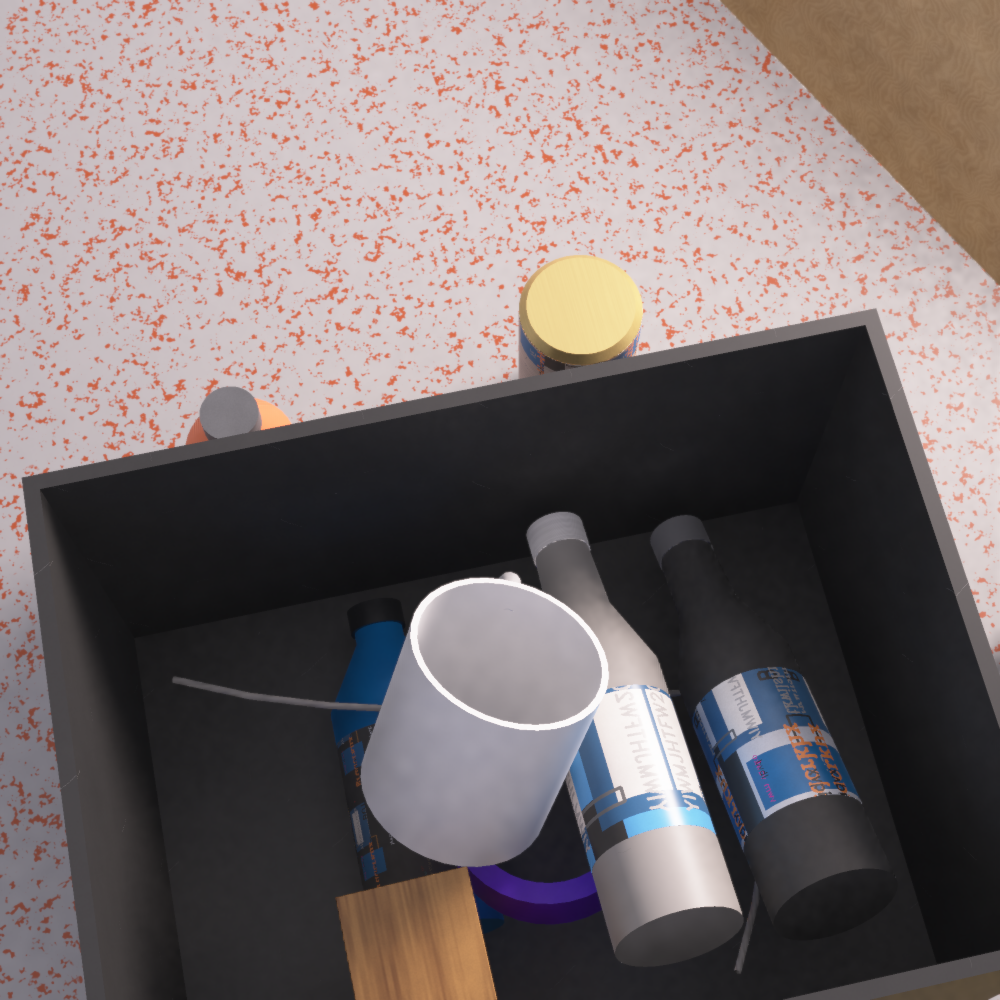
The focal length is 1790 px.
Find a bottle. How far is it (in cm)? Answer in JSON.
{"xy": [637, 782], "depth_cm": 81.4}
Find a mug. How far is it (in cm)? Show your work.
Pixel: (466, 756)
Endpoints: (417, 851), (538, 591)
Size in the image = √((538 - 417)² + (851 - 591)²) = 287 px
Real size ≈ 13.1 cm
Depth = focal length · real size / size in the image = 1790 · 13.1 / 287 = 81.7 cm
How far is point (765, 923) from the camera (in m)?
0.94
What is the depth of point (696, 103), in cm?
113.9
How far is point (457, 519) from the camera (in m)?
0.94
